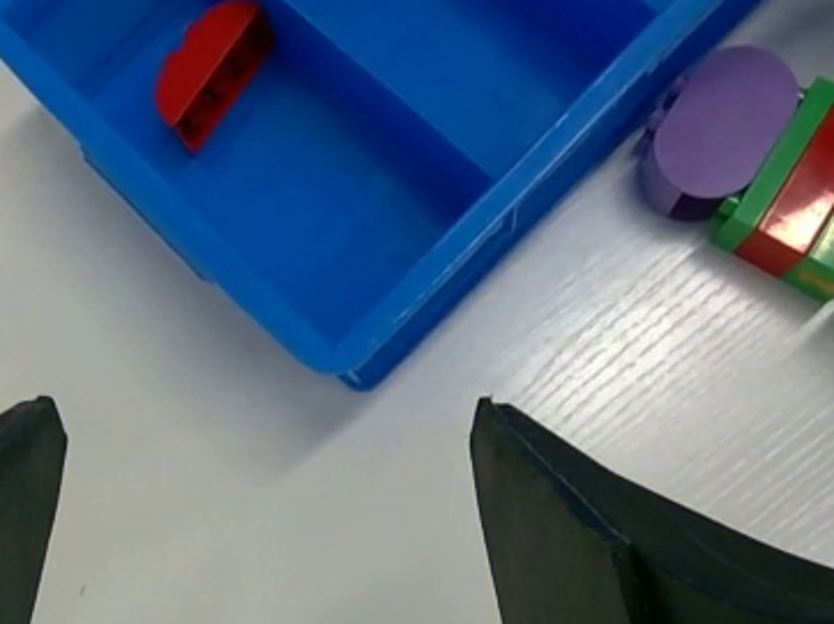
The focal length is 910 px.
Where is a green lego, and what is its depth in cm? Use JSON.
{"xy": [738, 217], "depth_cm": 32.1}
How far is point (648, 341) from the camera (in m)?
0.346
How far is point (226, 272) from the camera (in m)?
0.297
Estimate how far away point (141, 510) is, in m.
0.367
